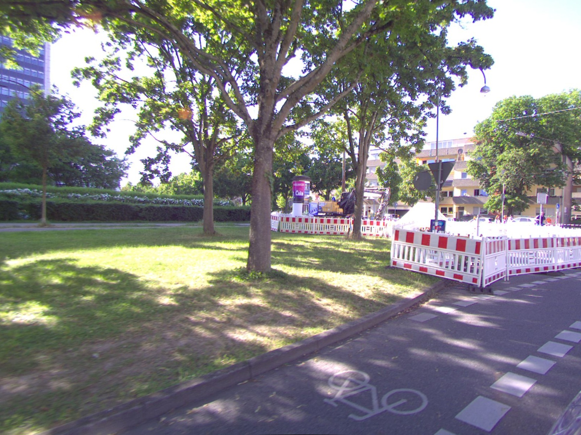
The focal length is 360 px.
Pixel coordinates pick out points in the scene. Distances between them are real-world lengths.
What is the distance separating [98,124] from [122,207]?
10636 mm

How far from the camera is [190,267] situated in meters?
8.32

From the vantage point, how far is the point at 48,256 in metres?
9.38

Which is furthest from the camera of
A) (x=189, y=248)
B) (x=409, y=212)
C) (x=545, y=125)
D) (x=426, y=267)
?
(x=545, y=125)

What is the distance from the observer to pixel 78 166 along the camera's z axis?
39.9 metres

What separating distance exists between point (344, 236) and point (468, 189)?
47578mm

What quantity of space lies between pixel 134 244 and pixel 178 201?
23.6m

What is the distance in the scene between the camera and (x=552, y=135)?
45.0 m

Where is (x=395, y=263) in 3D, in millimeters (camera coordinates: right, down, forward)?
(2589, 1082, 8745)

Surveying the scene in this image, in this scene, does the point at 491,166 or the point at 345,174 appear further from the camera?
the point at 491,166

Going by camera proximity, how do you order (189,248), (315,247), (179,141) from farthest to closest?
(179,141)
(315,247)
(189,248)

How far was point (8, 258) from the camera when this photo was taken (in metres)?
9.20

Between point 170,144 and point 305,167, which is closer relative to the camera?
point 170,144

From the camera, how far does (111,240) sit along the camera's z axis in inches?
547

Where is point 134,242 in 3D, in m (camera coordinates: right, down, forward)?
(-5.79, 0.90, 13.65)

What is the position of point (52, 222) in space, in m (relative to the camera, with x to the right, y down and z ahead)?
(-14.57, 0.28, 22.55)

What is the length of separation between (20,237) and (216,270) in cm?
1037

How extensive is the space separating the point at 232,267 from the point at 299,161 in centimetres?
4147

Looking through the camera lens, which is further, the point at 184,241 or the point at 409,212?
the point at 409,212

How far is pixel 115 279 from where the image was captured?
23.1 ft

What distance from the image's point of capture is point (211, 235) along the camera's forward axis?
1718 centimetres

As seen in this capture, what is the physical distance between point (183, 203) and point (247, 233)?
1852 centimetres

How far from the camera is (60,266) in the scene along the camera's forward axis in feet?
26.9
